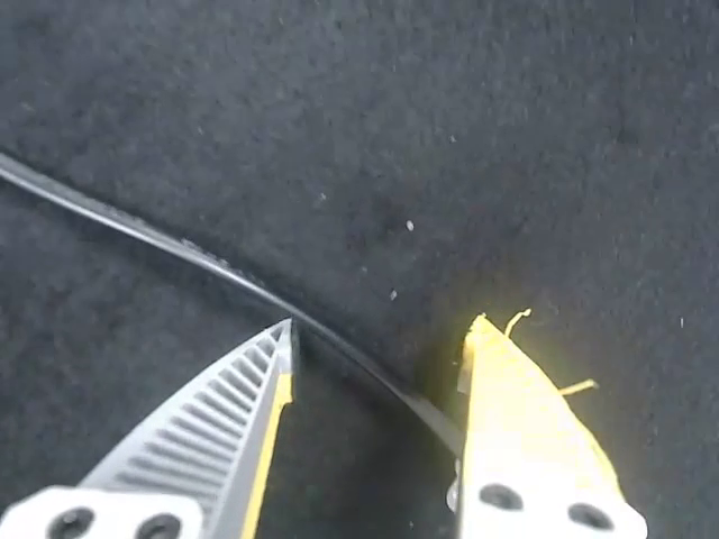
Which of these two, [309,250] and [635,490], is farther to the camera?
[635,490]

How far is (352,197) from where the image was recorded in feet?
0.388

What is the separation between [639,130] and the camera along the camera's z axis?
139 millimetres

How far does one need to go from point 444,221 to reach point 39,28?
94 millimetres

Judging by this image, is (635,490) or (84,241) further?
(635,490)

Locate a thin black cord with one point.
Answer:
(170, 240)

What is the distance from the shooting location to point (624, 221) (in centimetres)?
13.9

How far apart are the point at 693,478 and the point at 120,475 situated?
0.156 m

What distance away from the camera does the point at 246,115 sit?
0.363ft

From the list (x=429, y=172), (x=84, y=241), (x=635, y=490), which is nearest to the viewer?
(x=84, y=241)

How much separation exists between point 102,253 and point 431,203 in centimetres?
7.4

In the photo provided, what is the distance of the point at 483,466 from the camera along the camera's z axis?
0.265 ft

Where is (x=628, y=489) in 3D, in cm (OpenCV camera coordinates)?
(7.9, 6.3, 14.3)

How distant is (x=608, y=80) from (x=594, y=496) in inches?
4.27

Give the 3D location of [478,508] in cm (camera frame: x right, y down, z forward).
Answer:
(1.9, 3.5, 7.3)

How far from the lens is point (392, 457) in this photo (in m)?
0.123

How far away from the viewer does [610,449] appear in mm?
141

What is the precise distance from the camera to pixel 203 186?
10.9cm
